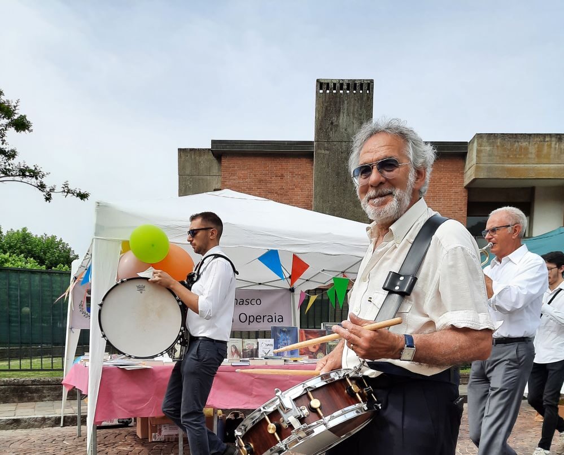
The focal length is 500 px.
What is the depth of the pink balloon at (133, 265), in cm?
469.9
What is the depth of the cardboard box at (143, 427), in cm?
569.9
